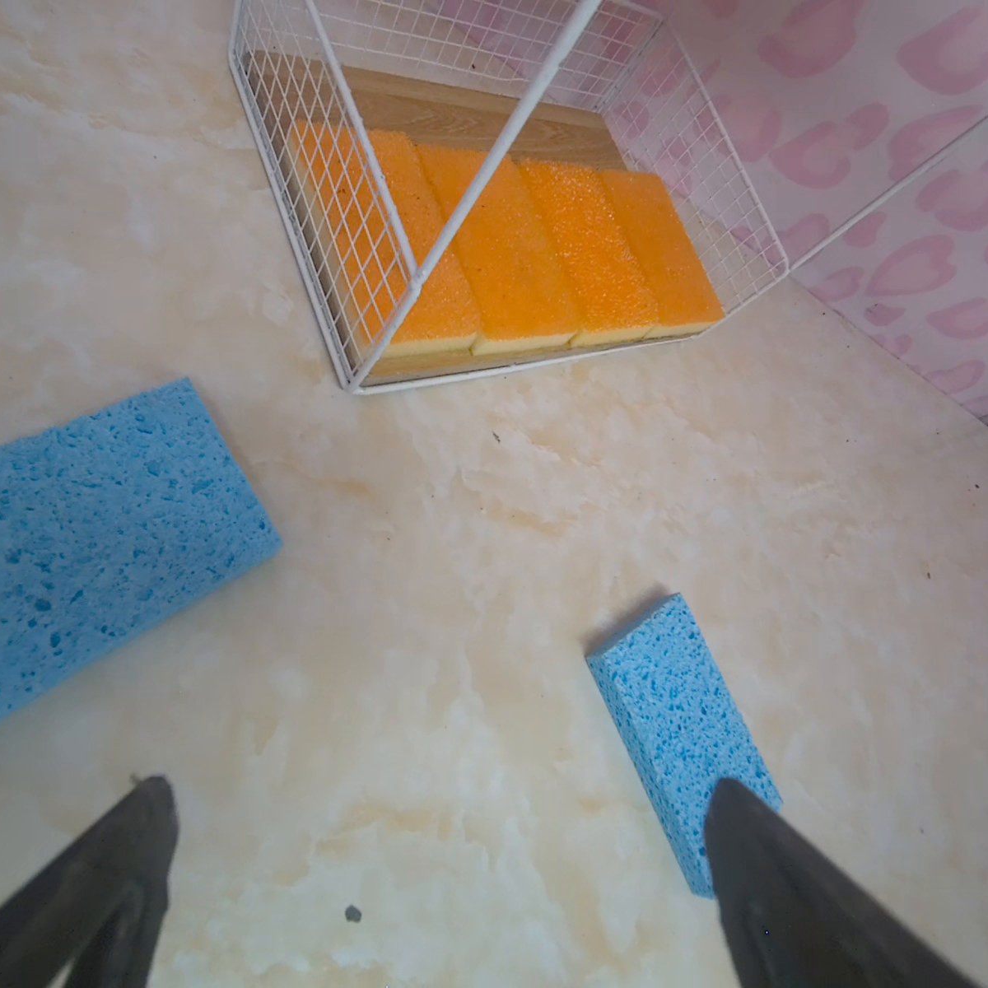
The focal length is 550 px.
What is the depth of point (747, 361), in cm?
46.3
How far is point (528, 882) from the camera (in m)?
0.241
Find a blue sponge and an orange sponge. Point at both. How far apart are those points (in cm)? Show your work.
Blue sponge: pixel (30, 553), depth ≈ 18.4 cm
Orange sponge: pixel (640, 200), depth ≈ 39.6 cm
Gap across the image ≈ 35.3 cm
Depth gap = 39.6 - 18.4 = 21.2 cm
Distance = sqrt(gap across the image^2 + depth gap^2) = sqrt(35.3^2 + 21.2^2) = 41.2 cm
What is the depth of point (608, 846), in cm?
26.4
